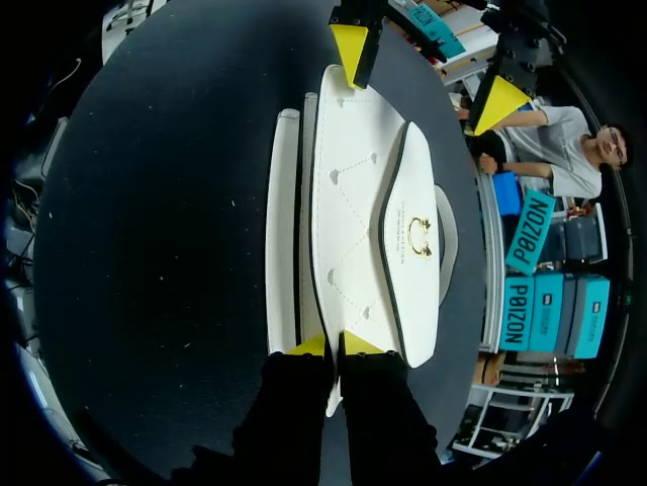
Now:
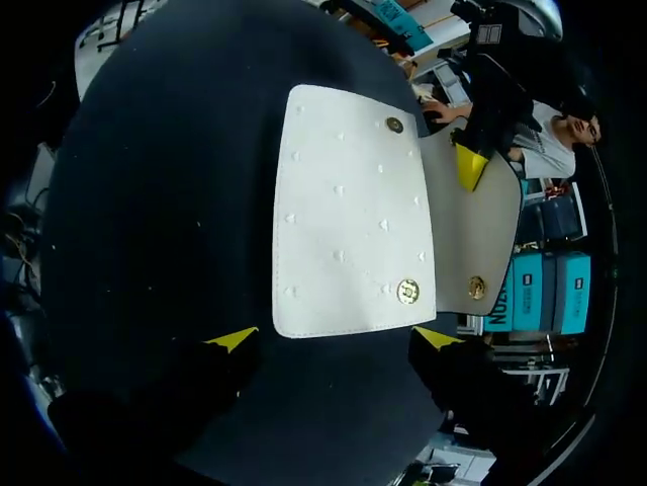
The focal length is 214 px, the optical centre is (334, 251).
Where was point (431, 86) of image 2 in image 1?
[459, 96]
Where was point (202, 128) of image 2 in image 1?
[247, 94]
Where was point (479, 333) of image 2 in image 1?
[494, 351]
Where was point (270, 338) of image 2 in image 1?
hidden
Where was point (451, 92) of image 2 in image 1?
hidden
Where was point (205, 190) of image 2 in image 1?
[246, 163]
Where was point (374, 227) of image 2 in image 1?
moved
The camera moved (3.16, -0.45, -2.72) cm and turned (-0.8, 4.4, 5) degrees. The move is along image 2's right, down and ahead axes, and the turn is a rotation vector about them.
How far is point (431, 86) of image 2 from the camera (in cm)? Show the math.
Same point in image 1: (459, 96)
Lens distortion: too large to triangulate
Depth by eye ≈ 225.5 cm
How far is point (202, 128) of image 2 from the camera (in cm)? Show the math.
Same point in image 1: (247, 94)
Lens distortion: too large to triangulate
Depth by eye ≈ 13.9 cm
